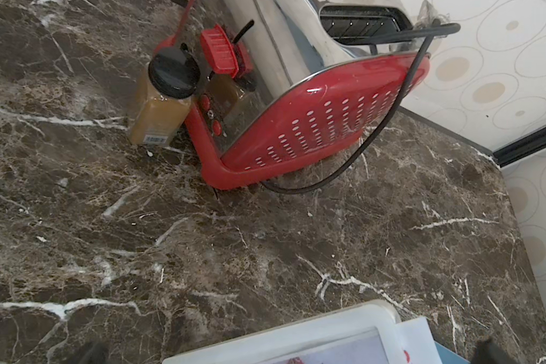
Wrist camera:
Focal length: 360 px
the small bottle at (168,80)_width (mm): 49
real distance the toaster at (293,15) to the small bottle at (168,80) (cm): 11.7
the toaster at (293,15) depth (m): 0.302
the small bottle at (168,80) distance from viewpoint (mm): 306
